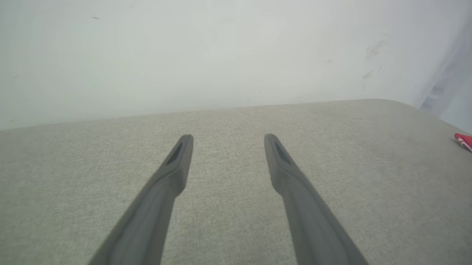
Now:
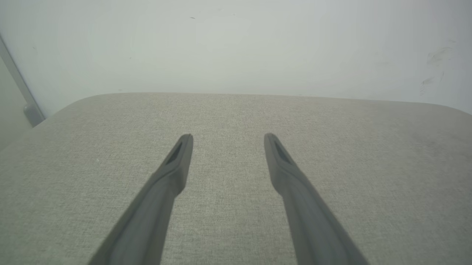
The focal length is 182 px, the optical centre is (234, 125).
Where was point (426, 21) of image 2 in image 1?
[363, 17]
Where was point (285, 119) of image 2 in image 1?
[224, 150]
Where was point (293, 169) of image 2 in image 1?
on the gripper
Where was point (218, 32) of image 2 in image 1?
[134, 36]
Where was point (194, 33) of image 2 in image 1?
[101, 38]
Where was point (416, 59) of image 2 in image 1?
[356, 55]
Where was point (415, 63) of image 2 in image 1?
[355, 59]
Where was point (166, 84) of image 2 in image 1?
[75, 106]
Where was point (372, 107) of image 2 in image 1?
[323, 115]
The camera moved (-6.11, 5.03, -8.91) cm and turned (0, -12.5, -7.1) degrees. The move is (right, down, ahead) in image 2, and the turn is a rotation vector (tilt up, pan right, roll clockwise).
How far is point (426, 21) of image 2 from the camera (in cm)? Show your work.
Match in image 1: (363, 17)
Lens distortion: too large to triangulate
Depth by eye ≈ 52.6 cm
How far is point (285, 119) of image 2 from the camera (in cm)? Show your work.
Match in image 1: (224, 150)
Lens distortion: small
Without the rotation = (224, 150) rotated by (0, 12.5, 7.1) degrees = (261, 151)
Parallax in y = 151 - 119 = 32 px
Pixels from centre = 151 - 125 = 26 px
Depth = (focal length · move down - pixels from centre · move ahead) / parallax = (182 · 5.03 - 26 · (-8.91)) / 32 = (915.46 - (-231.66)) / 32 = 1147.12 / 32 = 35.8 cm
